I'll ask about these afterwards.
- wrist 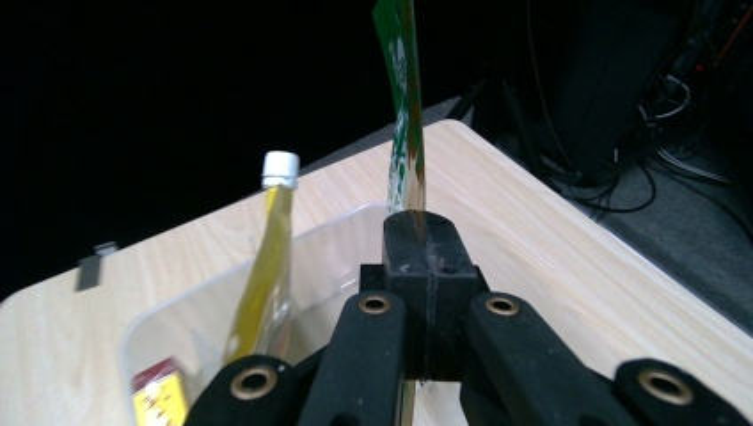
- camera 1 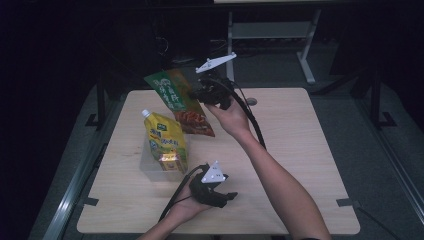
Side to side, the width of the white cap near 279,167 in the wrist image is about 0.021 metres.
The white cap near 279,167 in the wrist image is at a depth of 0.227 metres.
